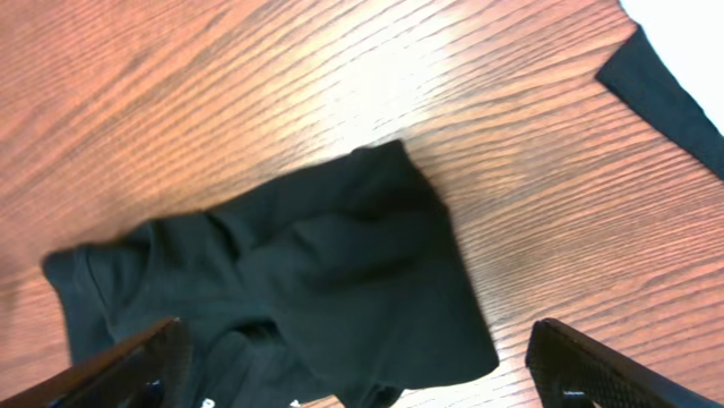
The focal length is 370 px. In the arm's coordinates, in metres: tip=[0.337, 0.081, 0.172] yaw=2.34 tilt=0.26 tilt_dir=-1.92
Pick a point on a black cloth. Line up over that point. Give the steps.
Black cloth: pixel (635, 75)
Spot straight below the gripper: (385, 216)
Error right in the image ≈ 0.156 m
Error up in the image ≈ 0.087 m
Image right, in the arm's axes = (cos(yaw), sin(yaw)) = (cos(2.34), sin(2.34)) = (-0.696, 0.718)
Image up, in the arm's axes = (-sin(yaw), cos(yaw)) = (-0.718, -0.696)
Move = error right × image right + error up × image up = 0.156 × (-0.696, 0.718) + 0.087 × (-0.718, -0.696) = (-0.171, 0.051) m
Goal = tip + move = (0.337, 0.081) + (-0.171, 0.051) = (0.166, 0.132) m
Length of the move = √((-0.171)² + 0.051²) = 0.178 m
Lined up before the move (within 0.02 m)? 0.178 ≥ 0.02, so no
